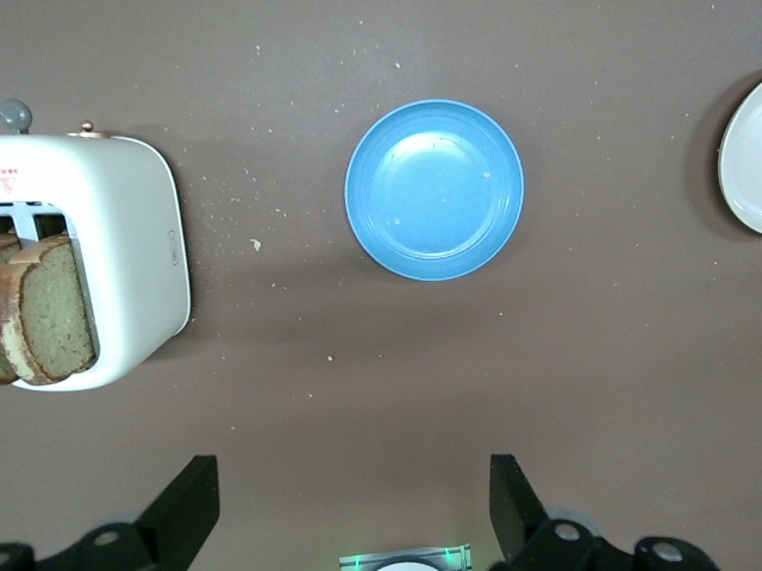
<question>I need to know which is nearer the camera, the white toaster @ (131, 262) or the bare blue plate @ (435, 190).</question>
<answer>the white toaster</answer>
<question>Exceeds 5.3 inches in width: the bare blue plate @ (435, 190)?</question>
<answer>yes</answer>
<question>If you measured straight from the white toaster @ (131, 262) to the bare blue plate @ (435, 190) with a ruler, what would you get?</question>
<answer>31.9 centimeters</answer>
